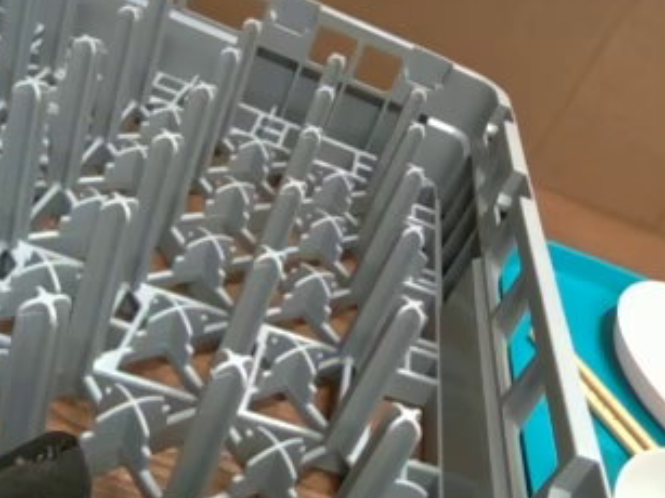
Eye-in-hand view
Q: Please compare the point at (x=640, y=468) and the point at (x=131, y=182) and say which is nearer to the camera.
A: The point at (x=640, y=468)
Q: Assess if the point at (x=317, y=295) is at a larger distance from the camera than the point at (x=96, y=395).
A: Yes
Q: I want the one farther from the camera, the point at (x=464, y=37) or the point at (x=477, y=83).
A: The point at (x=464, y=37)
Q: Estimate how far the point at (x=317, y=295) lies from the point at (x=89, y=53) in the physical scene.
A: Approx. 150 millimeters
